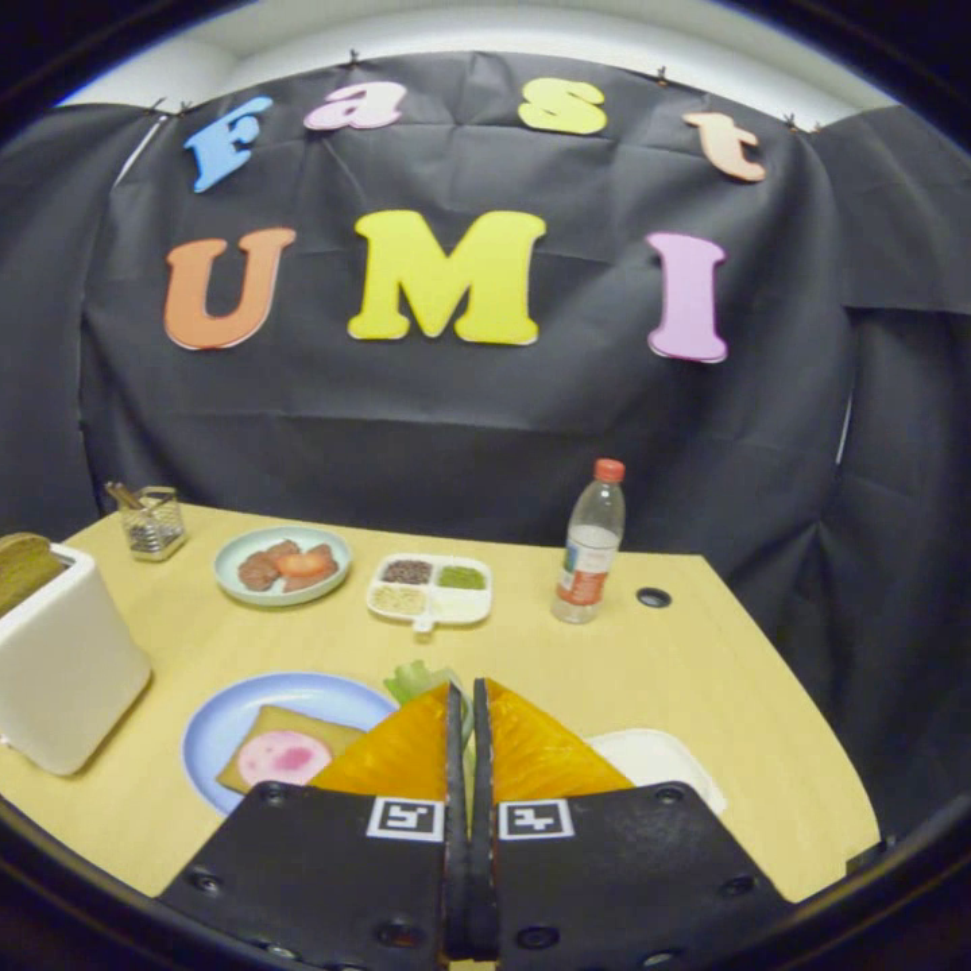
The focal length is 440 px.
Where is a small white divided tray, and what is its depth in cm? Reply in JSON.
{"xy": [432, 590], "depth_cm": 56.2}
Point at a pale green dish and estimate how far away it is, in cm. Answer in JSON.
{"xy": [282, 565], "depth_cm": 56.2}
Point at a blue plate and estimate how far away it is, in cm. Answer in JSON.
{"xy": [313, 695], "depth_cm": 34.9}
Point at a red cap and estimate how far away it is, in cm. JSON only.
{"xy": [608, 472], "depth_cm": 47.4}
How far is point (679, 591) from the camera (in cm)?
62.7
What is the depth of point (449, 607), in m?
0.527
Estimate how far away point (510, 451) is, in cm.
83.5
